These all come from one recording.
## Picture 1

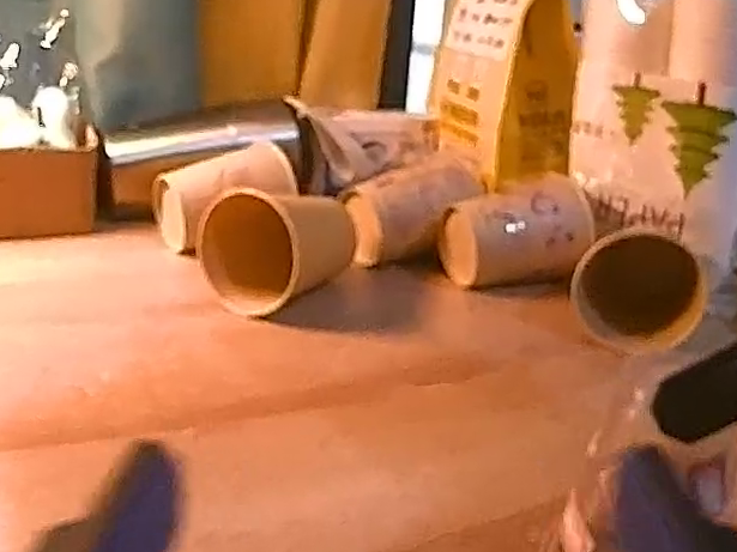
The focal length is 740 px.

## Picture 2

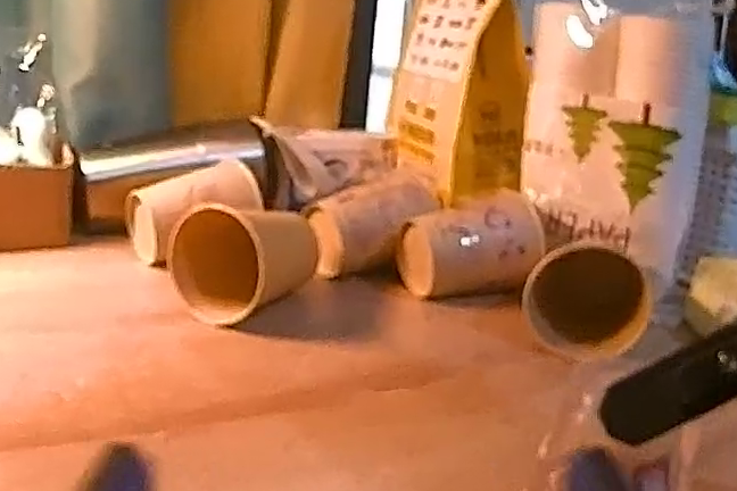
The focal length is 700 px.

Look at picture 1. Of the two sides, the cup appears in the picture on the right.
